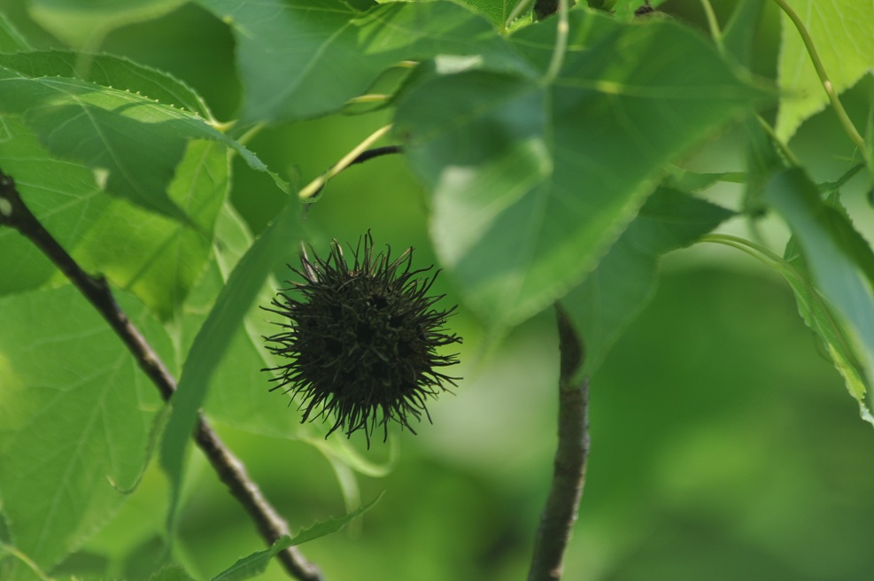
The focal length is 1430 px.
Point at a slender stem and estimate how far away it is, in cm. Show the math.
Pixel: (342, 164)
Edge pixels: (300, 198), (390, 124)
Size in the image = √((390 - 300)² + (198 - 124)²) = 117 px
True size ≈ 2.1 cm
Depth = focal length · true size / size in the image = 1430 · 2.1 / 117 = 25.7 cm
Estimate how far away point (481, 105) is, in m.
0.196
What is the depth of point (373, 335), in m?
0.266
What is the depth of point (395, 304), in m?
0.273
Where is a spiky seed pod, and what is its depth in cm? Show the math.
Pixel: (361, 340)
Edge pixels: (331, 243), (413, 432)
Size in the image = √((413 - 331)² + (432 - 243)²) = 206 px
True size ≈ 3.9 cm
Depth = focal length · true size / size in the image = 1430 · 3.9 / 206 = 27.1 cm
